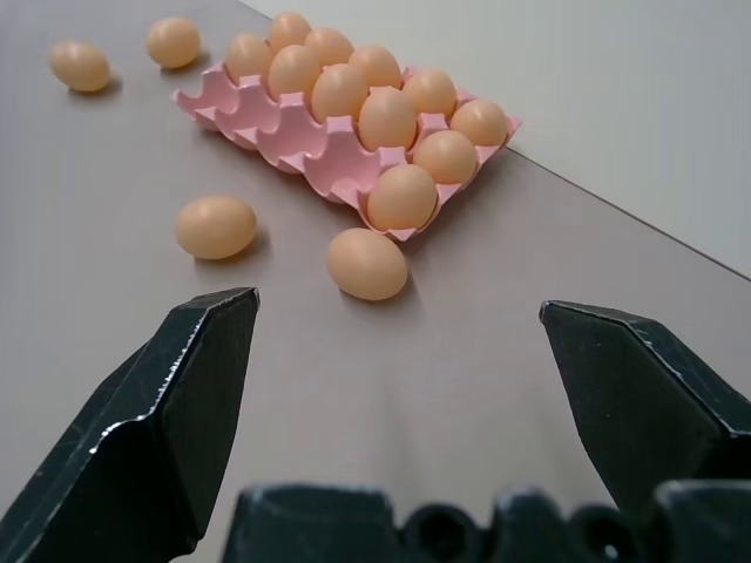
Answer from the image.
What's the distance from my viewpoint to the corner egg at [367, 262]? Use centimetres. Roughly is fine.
25
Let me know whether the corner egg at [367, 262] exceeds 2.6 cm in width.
yes
